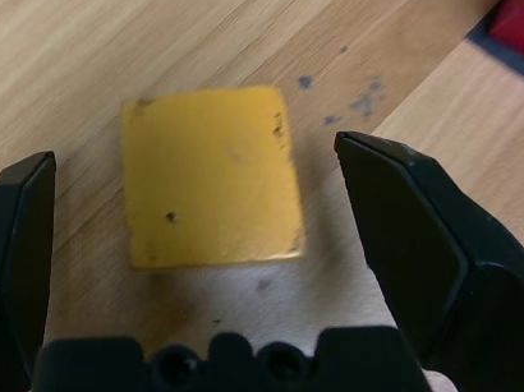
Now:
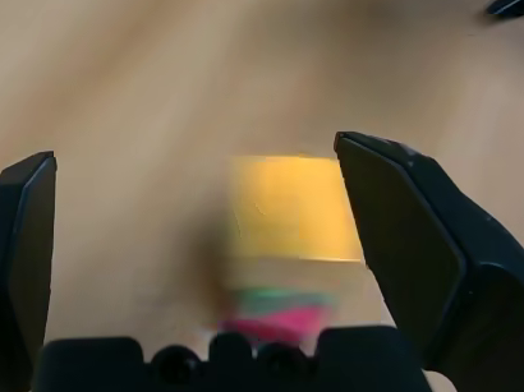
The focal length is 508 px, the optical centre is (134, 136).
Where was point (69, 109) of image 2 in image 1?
out of view
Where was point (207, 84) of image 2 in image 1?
out of view
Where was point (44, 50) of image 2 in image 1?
out of view
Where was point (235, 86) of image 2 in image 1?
out of view
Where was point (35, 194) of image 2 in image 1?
on the gripper
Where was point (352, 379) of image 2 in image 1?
on the gripper
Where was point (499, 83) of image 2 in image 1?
out of view
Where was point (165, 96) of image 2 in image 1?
out of view
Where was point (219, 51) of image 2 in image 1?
out of view
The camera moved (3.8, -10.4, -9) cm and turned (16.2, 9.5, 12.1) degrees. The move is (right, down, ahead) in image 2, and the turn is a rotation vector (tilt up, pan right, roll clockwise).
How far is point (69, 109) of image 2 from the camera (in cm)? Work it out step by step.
In image 1: out of view, so can't triangulate
Estimated depth ≈ 34.6 cm
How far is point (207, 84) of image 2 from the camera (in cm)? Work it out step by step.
In image 1: out of view, so can't triangulate
Estimated depth ≈ 35.4 cm
